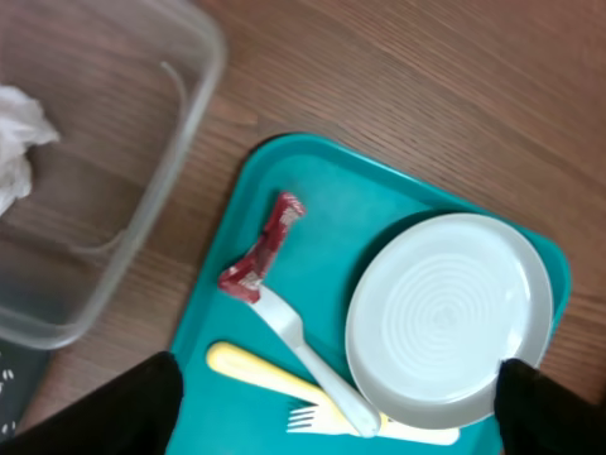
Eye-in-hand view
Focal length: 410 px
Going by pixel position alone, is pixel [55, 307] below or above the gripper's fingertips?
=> above
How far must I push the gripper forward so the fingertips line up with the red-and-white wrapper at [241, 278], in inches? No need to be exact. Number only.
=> 7
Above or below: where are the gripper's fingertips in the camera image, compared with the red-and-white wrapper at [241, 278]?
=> below
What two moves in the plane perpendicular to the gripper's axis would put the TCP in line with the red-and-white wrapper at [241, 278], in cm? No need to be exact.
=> left 7 and down 9
